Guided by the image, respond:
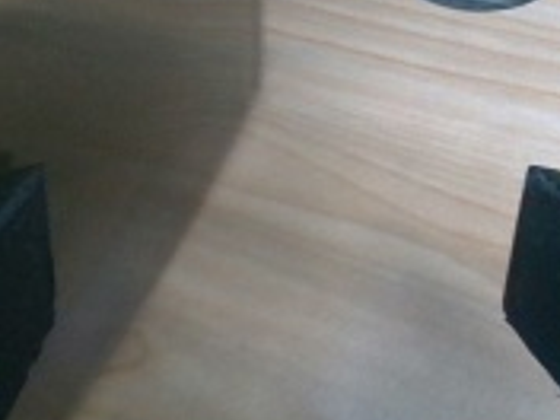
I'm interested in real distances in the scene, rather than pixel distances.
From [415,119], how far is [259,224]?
0.05 metres

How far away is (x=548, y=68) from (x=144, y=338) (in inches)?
5.26

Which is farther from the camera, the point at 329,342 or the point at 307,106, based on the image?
the point at 307,106

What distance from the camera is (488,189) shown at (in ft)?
0.57

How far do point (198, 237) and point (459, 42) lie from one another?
10.0cm

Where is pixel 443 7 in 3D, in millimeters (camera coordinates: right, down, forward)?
(51, -64, 221)

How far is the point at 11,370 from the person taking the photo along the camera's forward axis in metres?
0.08

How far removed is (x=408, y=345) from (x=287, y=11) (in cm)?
12.2

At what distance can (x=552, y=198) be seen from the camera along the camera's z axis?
96 mm

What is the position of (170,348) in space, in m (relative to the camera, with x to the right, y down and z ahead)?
(-0.025, 0.031, 0.154)

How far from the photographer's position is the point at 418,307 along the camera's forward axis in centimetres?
15.7

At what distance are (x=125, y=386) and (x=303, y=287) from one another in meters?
0.04

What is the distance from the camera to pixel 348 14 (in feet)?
0.73

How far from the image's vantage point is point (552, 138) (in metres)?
0.18

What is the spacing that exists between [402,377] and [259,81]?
0.311ft

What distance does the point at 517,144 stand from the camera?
0.601 ft

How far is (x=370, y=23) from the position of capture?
0.716 feet

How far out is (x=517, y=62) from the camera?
0.20m

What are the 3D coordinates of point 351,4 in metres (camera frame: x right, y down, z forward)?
(0.023, -0.067, 0.225)
